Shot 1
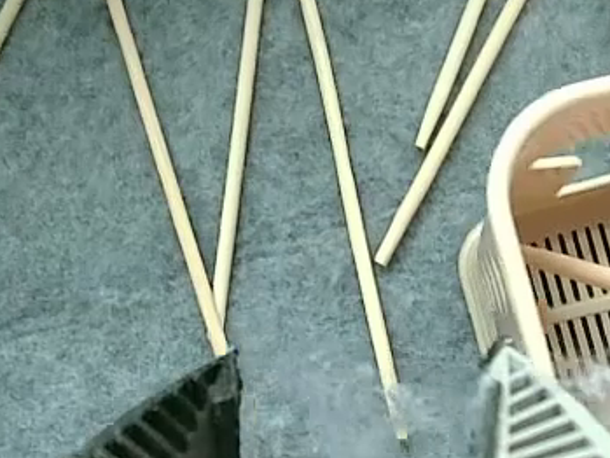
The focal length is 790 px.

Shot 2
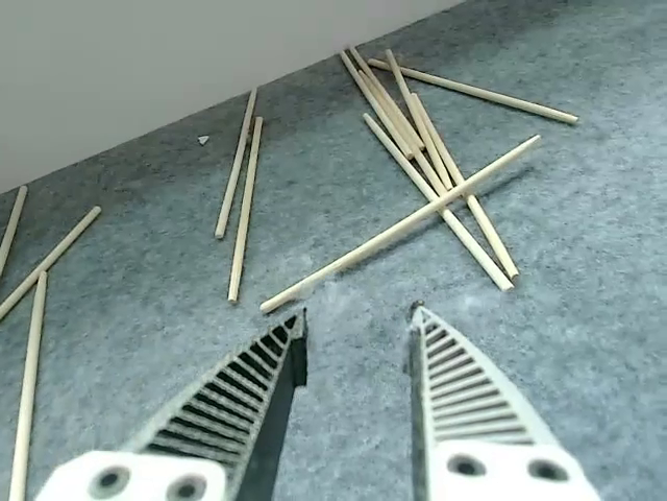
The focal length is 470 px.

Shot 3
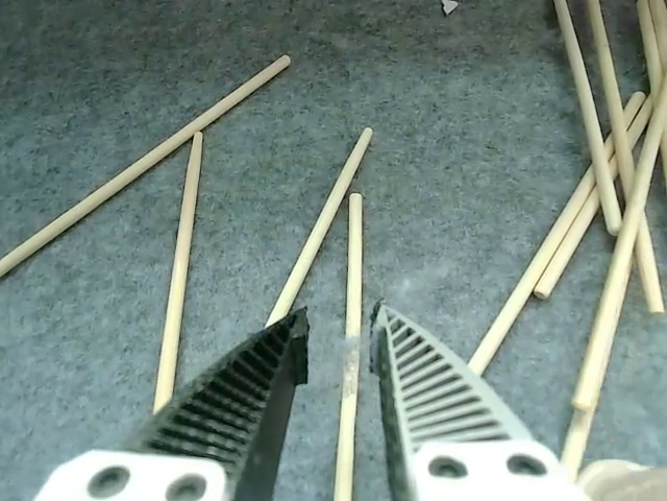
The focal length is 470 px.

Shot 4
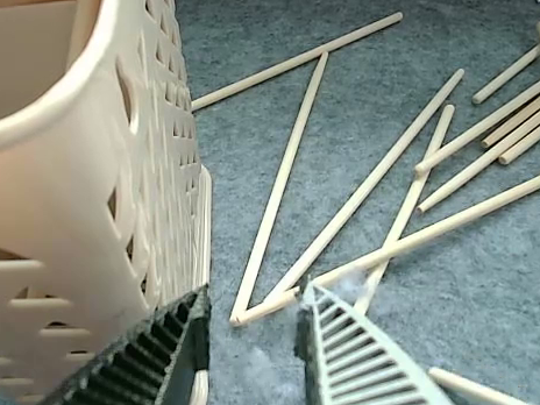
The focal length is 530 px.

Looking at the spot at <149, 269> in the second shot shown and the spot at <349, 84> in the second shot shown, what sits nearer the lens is the spot at <149, 269> in the second shot shown.
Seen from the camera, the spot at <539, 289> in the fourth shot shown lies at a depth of 250 mm.
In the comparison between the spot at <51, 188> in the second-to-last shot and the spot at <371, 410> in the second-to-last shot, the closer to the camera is the spot at <371, 410> in the second-to-last shot.
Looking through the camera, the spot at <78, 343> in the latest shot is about 140 mm away.
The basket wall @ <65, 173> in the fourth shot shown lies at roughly 90 mm from the camera.
